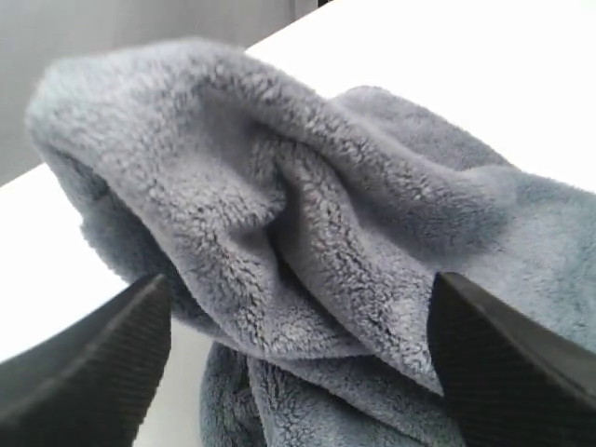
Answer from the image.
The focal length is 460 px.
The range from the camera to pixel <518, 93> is 34.9 cm.
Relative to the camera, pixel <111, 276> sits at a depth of 27.5 cm.
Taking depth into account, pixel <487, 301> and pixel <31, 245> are 28.1 cm apart.
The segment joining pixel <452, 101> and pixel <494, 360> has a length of 29.4 cm.
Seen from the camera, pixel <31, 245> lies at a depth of 28.9 cm.
